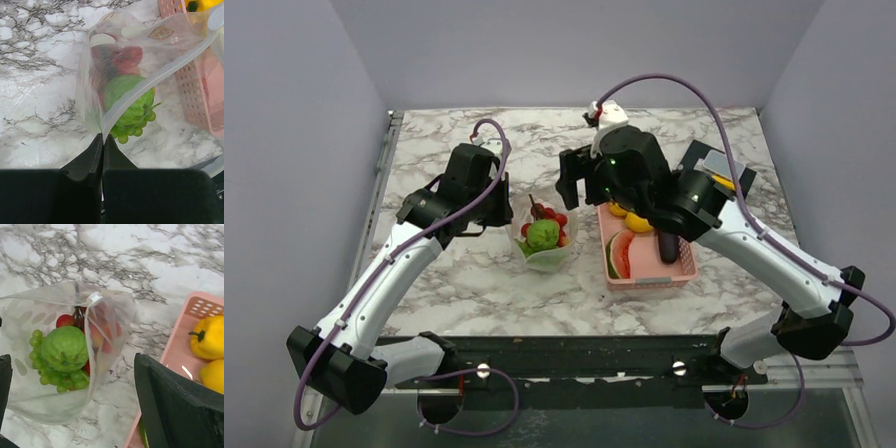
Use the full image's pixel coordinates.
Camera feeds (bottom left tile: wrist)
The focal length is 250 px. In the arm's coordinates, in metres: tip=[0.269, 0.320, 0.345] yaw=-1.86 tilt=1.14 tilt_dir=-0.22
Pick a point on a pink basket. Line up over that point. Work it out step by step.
Pink basket: pixel (194, 305)
Spot straight below the gripper: (109, 385)
Error right in the picture ≈ 0.155 m
Error up in the picture ≈ 0.128 m
Picture right, in the arm's axes = (cos(yaw), sin(yaw)) = (cos(-1.86), sin(-1.86)) = (-0.285, -0.958)
Picture up, in the arm's axes = (-sin(yaw), cos(yaw)) = (0.958, -0.285)
Move = error right * picture right + error up * picture up = 0.155 * (-0.285, -0.958) + 0.128 * (0.958, -0.285) = (0.078, -0.185) m
Goal = tip + move = (0.269, 0.320) + (0.078, -0.185) = (0.347, 0.135) m
Length of the move = sqrt(0.078^2 + (-0.185)^2) = 0.201 m
Lined up already (within 0.02 m)? 0.201 >= 0.02, so no
